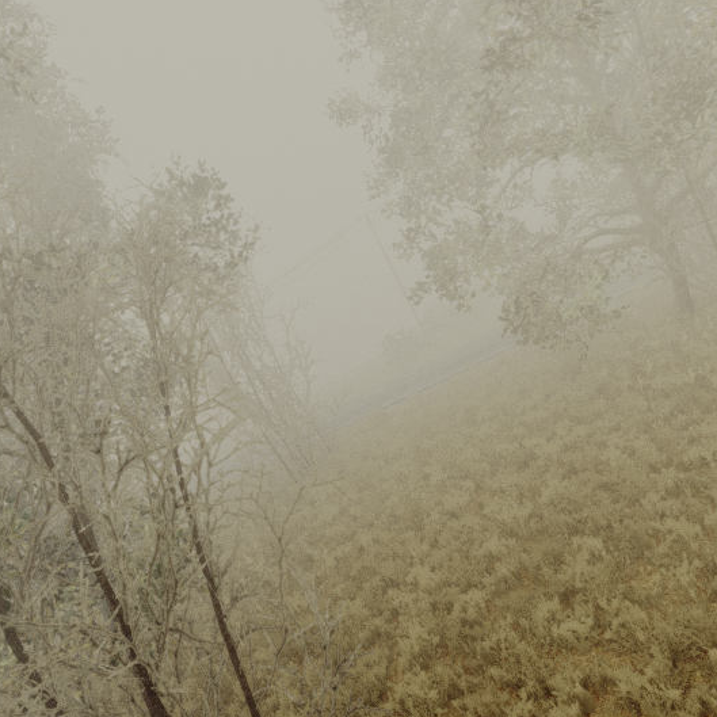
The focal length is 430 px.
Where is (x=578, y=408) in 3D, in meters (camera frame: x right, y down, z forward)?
(5.53, 1.30, 10.99)

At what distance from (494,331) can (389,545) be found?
20.2 meters

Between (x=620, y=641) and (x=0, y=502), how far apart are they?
7.24 meters

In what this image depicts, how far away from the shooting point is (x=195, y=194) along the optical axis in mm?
10363

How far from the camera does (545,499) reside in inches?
303

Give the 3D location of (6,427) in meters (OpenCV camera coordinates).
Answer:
(-3.22, 0.64, 3.86)

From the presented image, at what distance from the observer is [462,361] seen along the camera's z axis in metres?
23.2

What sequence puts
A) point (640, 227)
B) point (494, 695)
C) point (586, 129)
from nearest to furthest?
point (494, 695), point (586, 129), point (640, 227)

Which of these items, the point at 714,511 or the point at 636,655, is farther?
the point at 714,511

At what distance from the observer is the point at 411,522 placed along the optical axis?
9.58 meters

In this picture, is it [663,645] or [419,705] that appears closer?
[663,645]

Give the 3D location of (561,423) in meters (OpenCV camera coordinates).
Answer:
(4.96, 1.62, 10.61)

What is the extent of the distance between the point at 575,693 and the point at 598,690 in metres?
0.41

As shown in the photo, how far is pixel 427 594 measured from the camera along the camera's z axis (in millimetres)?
7028

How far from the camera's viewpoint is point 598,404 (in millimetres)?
10728

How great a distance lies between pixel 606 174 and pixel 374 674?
1690 centimetres

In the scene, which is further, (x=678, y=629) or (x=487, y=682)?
(x=487, y=682)

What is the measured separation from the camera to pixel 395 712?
561 cm

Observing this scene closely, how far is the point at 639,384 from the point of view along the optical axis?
10.3 meters

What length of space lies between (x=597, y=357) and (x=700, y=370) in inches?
196

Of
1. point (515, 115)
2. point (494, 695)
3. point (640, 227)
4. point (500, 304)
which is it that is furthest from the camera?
point (500, 304)

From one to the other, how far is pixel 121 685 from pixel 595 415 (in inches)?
414

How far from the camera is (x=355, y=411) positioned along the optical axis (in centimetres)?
2473
